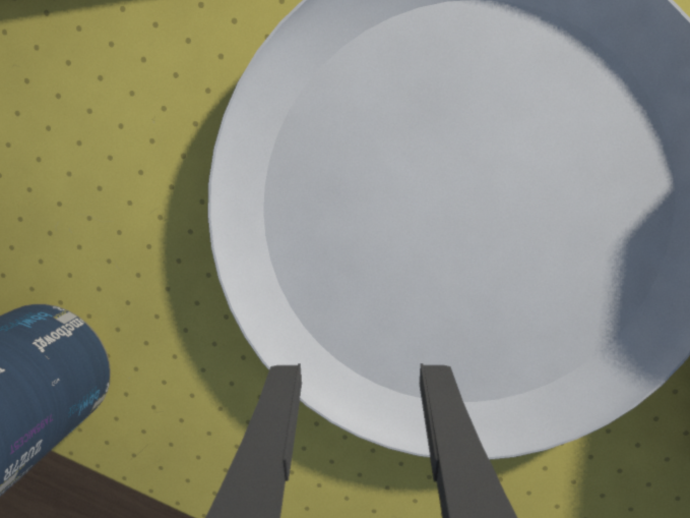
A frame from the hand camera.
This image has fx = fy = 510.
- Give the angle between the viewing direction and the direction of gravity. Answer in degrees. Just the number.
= 14
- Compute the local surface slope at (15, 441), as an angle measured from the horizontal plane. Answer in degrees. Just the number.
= 90
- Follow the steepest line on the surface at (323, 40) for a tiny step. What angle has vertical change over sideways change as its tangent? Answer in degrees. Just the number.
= 31
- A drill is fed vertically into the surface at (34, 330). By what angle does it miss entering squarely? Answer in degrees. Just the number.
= 90
